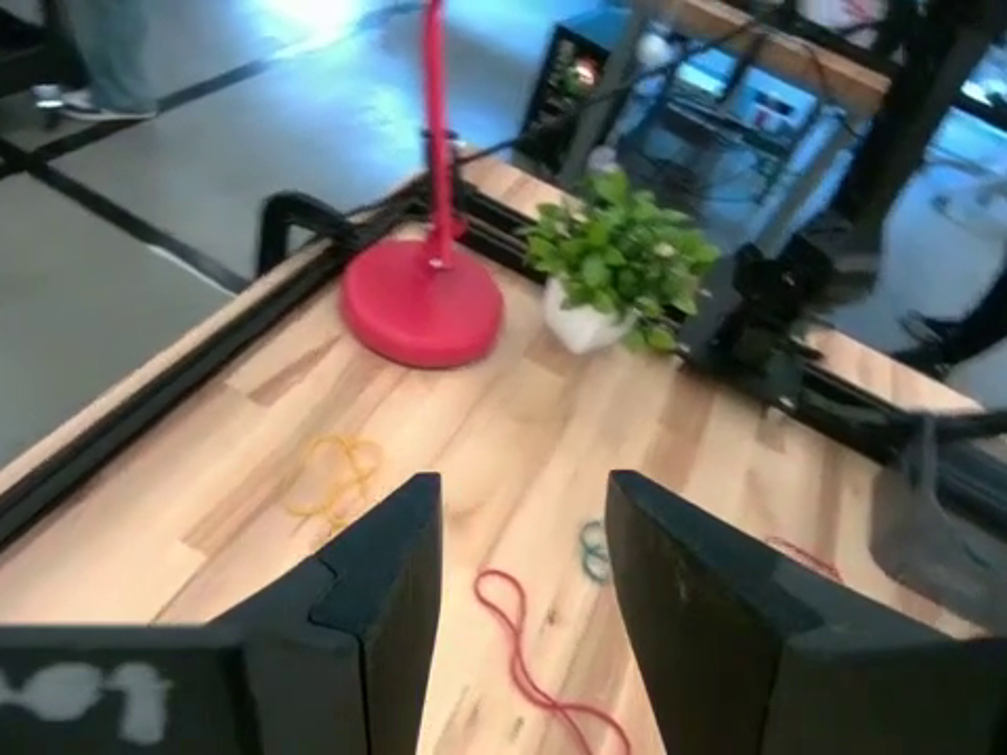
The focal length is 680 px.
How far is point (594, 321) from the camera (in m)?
0.590
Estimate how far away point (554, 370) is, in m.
0.620
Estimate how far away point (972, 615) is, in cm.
53.7
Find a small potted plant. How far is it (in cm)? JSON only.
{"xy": [622, 252], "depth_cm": 54.6}
